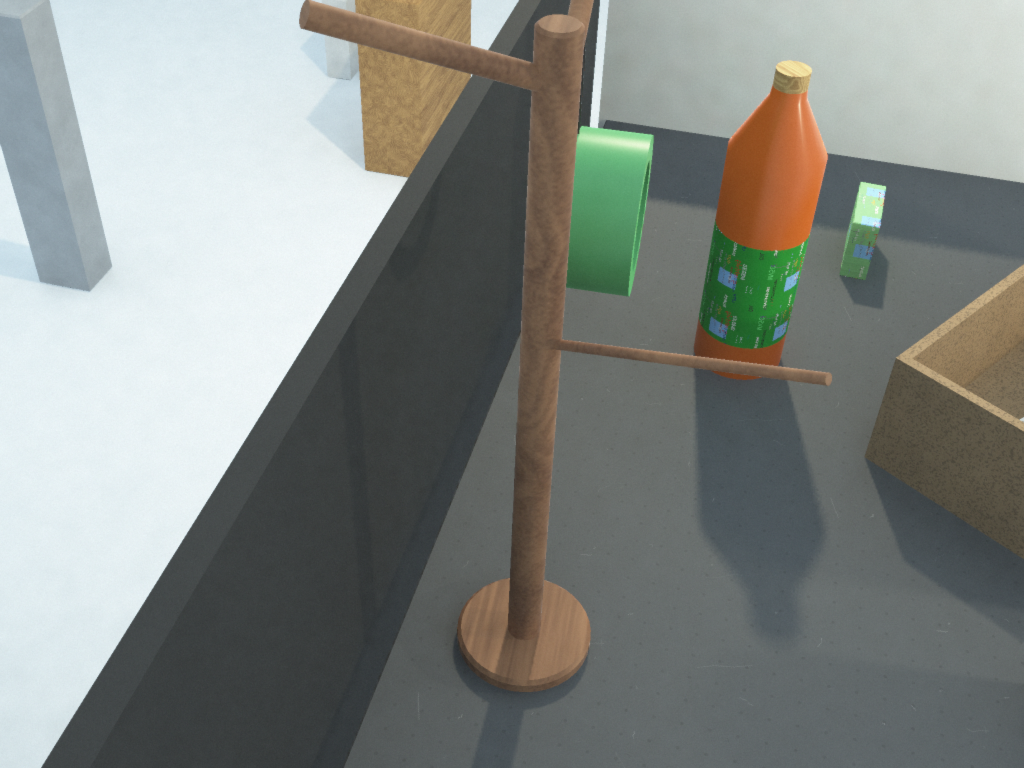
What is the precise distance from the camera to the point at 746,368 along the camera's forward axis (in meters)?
0.624

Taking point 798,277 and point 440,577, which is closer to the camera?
point 440,577

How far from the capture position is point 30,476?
2296 millimetres

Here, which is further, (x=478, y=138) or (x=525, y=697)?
(x=478, y=138)

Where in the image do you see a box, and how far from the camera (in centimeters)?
(863, 231), 126.6 centimeters

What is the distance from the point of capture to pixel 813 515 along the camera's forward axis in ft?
3.398

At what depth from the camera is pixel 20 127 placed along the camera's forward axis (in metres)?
2.478

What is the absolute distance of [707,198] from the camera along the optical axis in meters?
1.421

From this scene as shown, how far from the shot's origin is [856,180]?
1.463 m

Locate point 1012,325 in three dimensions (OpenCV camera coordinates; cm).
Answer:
(49.6, -5.8, 117.0)

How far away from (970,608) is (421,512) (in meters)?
0.465

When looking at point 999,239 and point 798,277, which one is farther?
point 999,239

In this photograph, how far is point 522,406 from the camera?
0.755 metres

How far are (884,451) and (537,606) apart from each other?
383mm

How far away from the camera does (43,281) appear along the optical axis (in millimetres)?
2758

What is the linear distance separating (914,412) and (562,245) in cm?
48.9

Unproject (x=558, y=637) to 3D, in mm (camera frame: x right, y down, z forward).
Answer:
(36, 196, 912)

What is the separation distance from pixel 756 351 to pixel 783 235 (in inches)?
5.32
